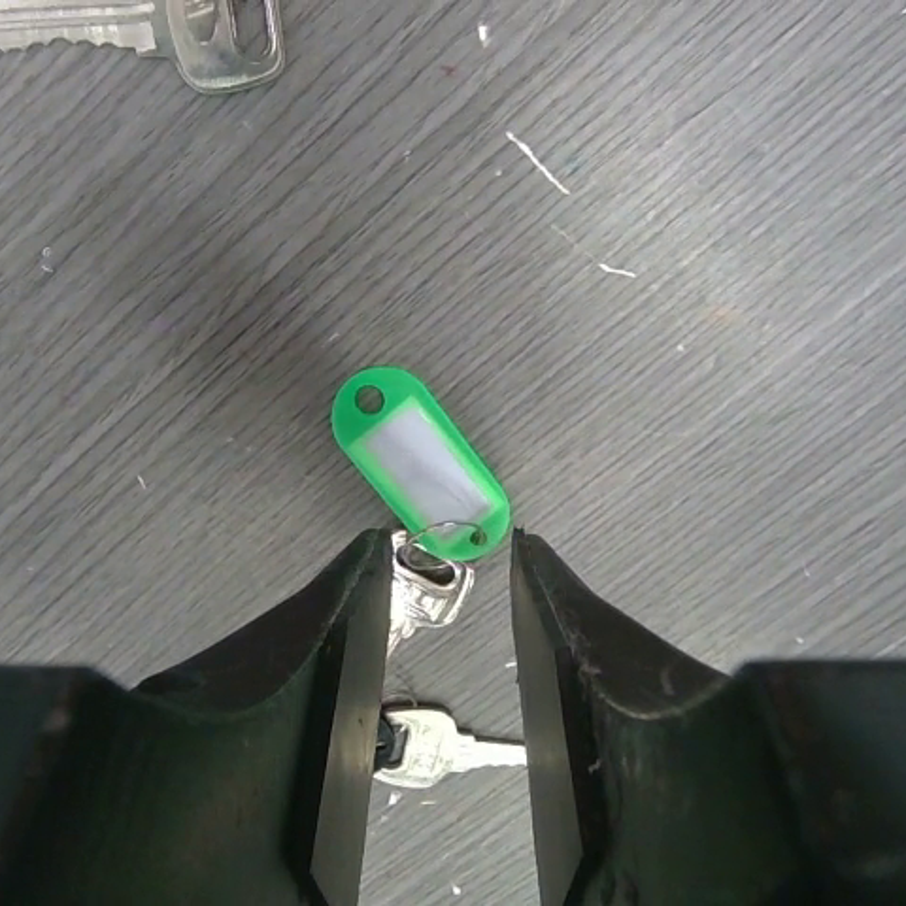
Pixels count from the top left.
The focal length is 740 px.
- To grasp the green-tagged key at pixel column 419, row 444, what opening width is needed? Roughly is fine.
- 22 mm
- how long is the thing, the green-tagged key at pixel column 419, row 444
Roughly is fine.
- 49 mm
- distance from camera to the green-tagged key at pixel column 419, row 444? Roughly is fine.
- 155 mm
